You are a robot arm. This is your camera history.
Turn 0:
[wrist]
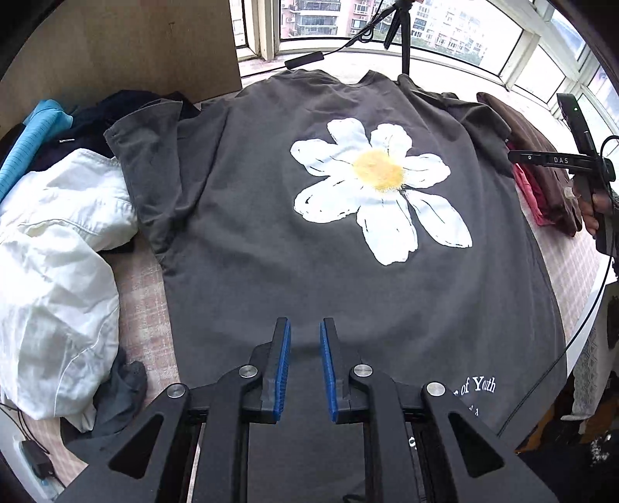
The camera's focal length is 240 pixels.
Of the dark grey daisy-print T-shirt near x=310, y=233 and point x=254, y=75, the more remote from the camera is point x=254, y=75.
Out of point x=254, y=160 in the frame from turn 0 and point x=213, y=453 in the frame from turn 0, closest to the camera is point x=213, y=453 in the frame from turn 0.
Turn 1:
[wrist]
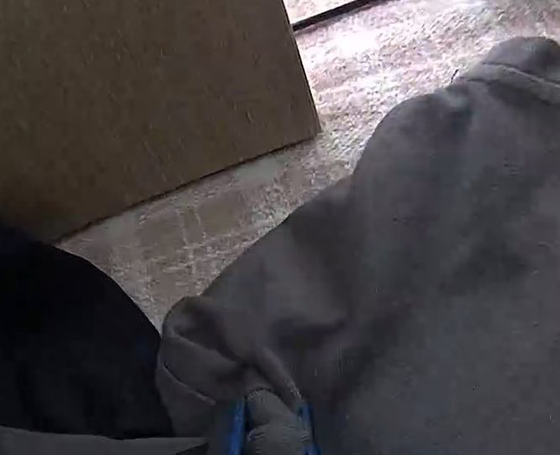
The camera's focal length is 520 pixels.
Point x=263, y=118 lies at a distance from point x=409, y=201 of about 4.1 centimetres.
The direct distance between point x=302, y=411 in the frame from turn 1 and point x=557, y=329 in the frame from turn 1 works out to 6.1 centimetres.
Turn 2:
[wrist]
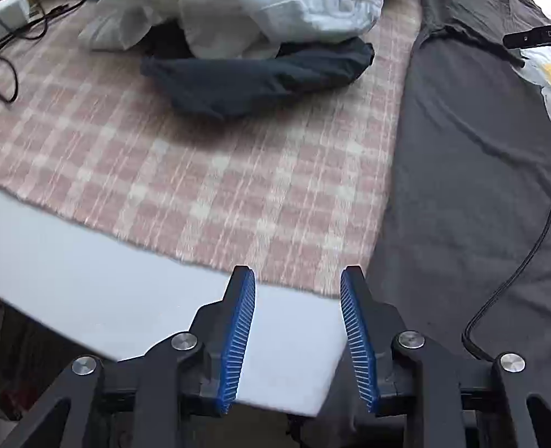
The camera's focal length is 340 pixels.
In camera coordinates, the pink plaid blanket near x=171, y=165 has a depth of 22.5 centimetres.
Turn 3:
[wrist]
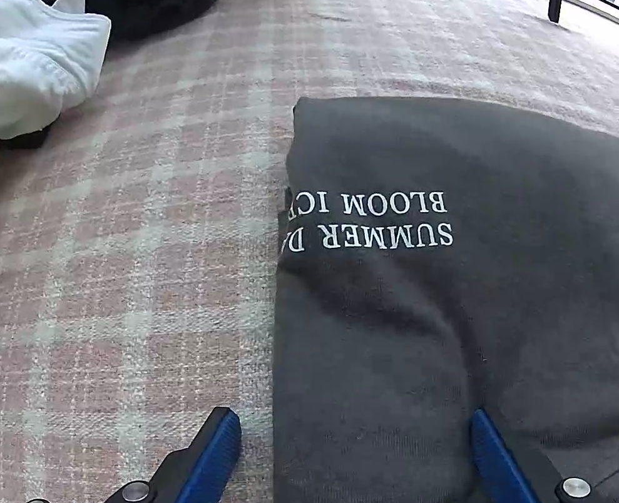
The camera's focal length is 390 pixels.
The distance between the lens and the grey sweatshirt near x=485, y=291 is 10.9 centimetres.
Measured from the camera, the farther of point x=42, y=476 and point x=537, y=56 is point x=537, y=56.
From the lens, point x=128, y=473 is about 9.3 centimetres away.
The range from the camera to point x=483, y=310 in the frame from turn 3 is 10.7 centimetres.
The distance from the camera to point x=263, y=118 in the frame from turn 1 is 12.7 centimetres.
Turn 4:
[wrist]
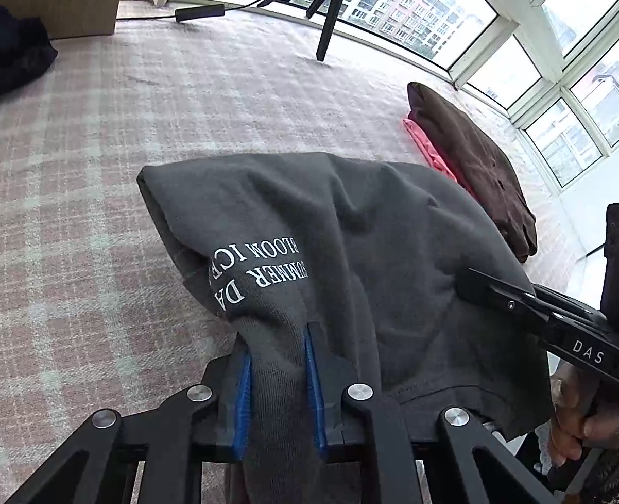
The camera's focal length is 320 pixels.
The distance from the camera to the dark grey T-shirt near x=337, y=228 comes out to 14.2 centimetres.
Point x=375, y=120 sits 40.6 centimetres from the camera.
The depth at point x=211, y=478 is 12.3 centimetres.
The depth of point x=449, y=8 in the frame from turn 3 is 27.6 centimetres.
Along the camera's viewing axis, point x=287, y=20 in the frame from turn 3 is 24.6 centimetres out.
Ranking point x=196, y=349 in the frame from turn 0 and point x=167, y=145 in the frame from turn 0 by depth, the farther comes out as point x=167, y=145 in the frame from turn 0.
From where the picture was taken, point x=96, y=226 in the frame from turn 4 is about 16.3 centimetres away.
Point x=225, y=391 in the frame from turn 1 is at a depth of 11.1 centimetres.
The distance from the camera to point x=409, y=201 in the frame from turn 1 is 11.9 centimetres.
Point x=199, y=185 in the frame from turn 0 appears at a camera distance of 20.8 centimetres.
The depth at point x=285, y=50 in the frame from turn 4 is 39.9 centimetres.
